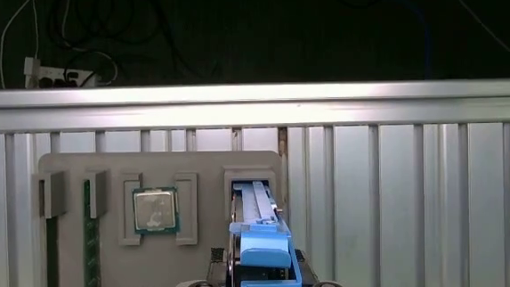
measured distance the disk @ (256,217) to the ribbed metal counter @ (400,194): 18.9 centimetres.
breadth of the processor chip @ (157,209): 3.7 centimetres.
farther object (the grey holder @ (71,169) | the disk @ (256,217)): The grey holder.
